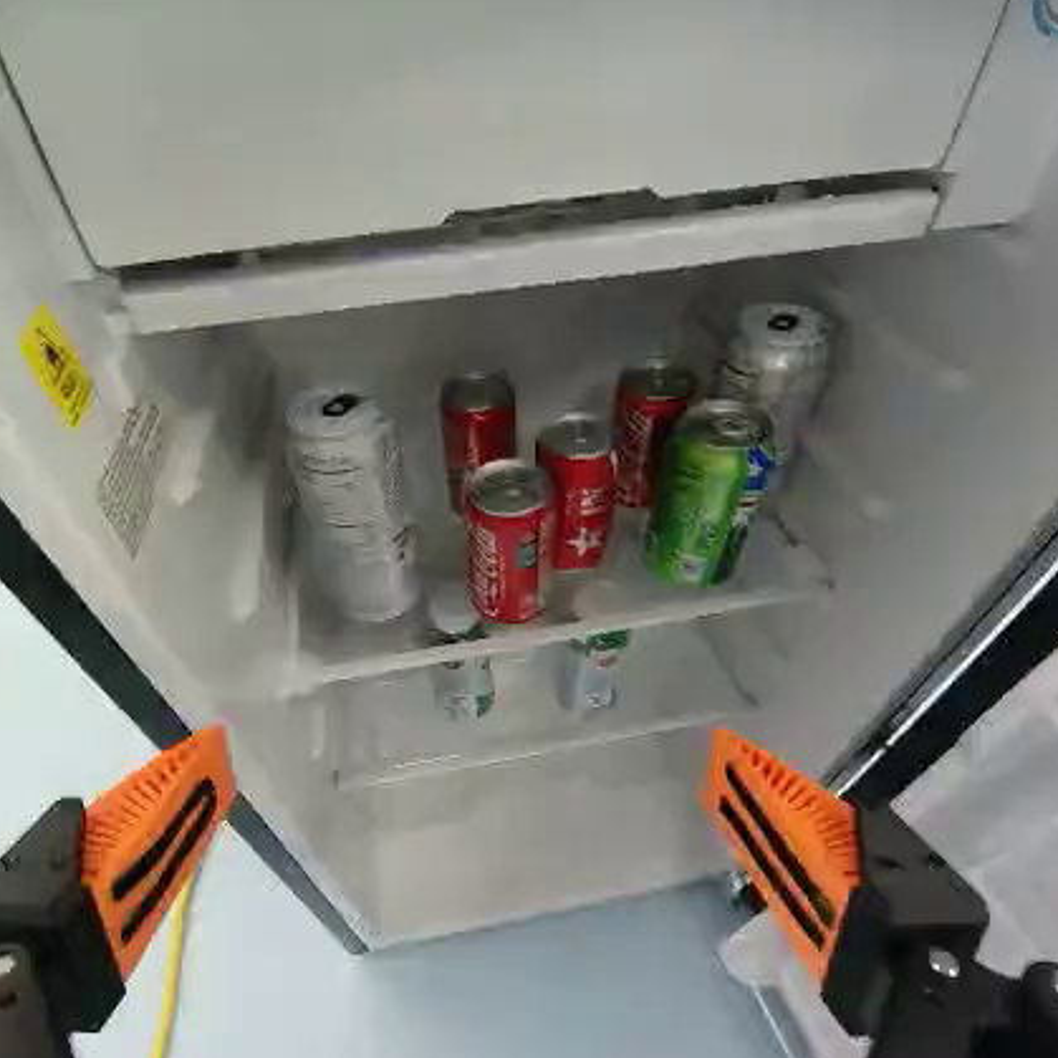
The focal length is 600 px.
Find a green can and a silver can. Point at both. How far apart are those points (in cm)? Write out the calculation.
Green can: at (700, 486), depth ≈ 36.9 cm
Silver can: at (347, 468), depth ≈ 33.7 cm
Gap in the image plane ≈ 21.0 cm
Depth gap = 36.9 - 33.7 = 3.2 cm
Total distance = √(gap in the image plane² + depth gap²) = √(21.0² + 3.2²) = 21.2 cm
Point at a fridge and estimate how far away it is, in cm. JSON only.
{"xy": [218, 198], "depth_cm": 20.1}
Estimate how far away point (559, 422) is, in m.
0.409
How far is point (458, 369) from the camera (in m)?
0.550
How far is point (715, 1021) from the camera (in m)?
0.586
